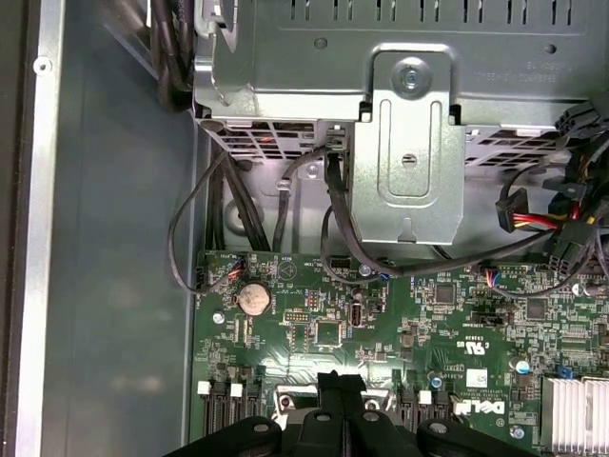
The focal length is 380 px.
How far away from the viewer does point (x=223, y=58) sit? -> Estimated at 0.118 metres.
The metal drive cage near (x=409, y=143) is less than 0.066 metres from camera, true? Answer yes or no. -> No
